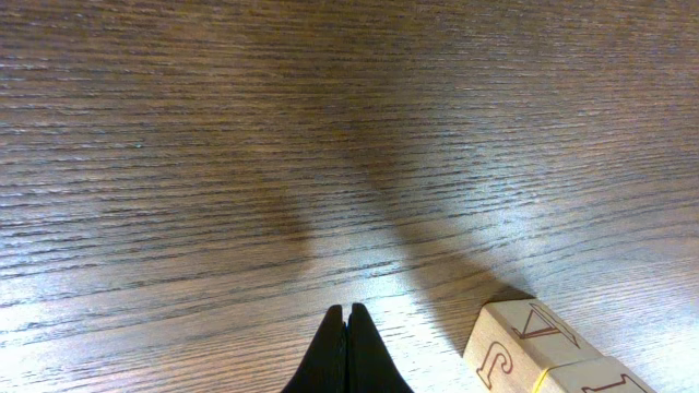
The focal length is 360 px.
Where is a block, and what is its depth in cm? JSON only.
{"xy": [522, 342], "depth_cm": 11.9}
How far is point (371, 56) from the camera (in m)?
0.09
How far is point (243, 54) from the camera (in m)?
0.08
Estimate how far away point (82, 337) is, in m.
0.09
